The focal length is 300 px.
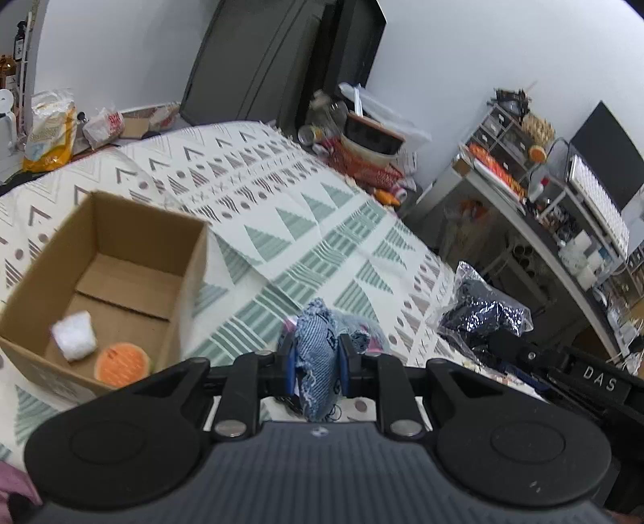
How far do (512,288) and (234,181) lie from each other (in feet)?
3.767

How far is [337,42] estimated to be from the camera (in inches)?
25.42

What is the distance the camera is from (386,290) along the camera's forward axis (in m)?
0.513

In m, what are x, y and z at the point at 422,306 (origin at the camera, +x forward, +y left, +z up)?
(0.531, -0.194, -0.070)

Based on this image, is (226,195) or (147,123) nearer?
(226,195)

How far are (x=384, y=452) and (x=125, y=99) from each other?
1686 mm

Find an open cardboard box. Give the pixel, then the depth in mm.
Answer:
(100,282), 291 mm

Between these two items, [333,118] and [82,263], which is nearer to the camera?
[82,263]

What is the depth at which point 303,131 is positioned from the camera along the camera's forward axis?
86.9cm

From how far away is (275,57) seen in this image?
3.664 feet

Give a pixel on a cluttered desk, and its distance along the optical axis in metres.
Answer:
[543, 210], 0.716 metres

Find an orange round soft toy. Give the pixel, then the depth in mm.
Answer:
[120,364], 217 mm

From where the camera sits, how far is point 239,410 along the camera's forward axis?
0.067m

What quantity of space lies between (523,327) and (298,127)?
880mm

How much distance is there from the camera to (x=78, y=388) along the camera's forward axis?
0.523 ft

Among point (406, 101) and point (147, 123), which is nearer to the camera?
point (406, 101)

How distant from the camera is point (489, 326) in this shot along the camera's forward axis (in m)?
0.180

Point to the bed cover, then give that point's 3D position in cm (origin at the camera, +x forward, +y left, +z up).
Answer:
(281, 225), at (51.1, 6.3, 7.4)

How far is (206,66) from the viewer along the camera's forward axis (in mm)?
1289

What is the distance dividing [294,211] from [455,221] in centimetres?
66.2

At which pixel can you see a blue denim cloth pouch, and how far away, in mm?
(316,355), 130 mm

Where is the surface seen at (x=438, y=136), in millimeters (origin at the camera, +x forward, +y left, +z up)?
(976, -445, 490)
